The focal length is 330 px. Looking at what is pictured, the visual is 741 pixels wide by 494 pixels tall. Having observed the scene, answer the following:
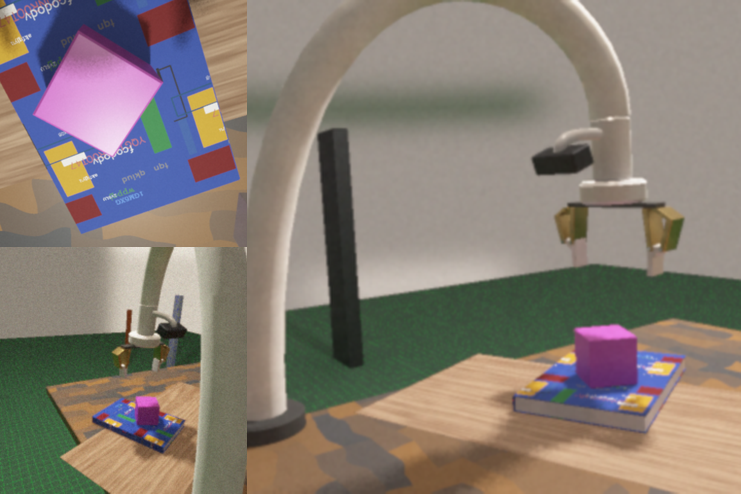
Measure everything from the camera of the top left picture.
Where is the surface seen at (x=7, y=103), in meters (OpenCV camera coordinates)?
(-0.099, -0.017, 0.278)

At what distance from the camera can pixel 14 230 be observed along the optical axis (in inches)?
12.75

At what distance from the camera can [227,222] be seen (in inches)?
13.15

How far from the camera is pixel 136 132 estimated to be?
274 millimetres

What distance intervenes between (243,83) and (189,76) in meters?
0.055

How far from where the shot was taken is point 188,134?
277 millimetres

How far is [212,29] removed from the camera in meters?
0.268

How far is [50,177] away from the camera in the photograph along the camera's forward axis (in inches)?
12.03

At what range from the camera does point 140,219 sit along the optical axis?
0.327 meters

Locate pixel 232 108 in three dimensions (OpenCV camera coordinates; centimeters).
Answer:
(9.5, -1.3, 29.2)

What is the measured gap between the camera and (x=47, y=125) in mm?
267

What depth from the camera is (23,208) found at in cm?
31.5

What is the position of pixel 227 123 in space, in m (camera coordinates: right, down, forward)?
(0.092, 0.000, 0.297)
